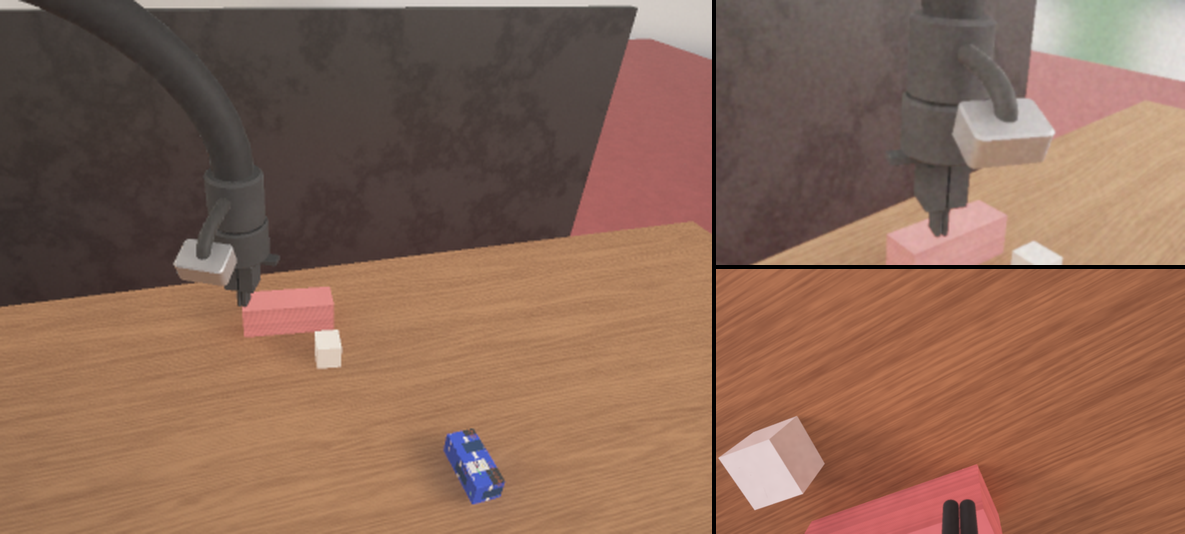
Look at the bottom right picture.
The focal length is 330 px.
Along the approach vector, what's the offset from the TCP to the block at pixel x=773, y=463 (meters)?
around 0.042 meters
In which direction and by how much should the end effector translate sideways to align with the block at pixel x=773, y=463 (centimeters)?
left by 9.3 centimeters
